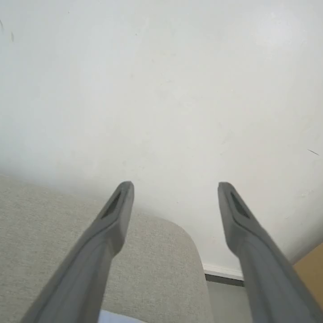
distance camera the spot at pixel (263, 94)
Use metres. Around 0.413 m
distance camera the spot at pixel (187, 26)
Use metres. Around 0.347 m
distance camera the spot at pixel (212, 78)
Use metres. Around 0.397 m
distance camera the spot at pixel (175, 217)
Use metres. Around 0.618 m
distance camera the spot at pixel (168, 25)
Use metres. Around 0.348 m
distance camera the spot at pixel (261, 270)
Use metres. Around 0.064 m
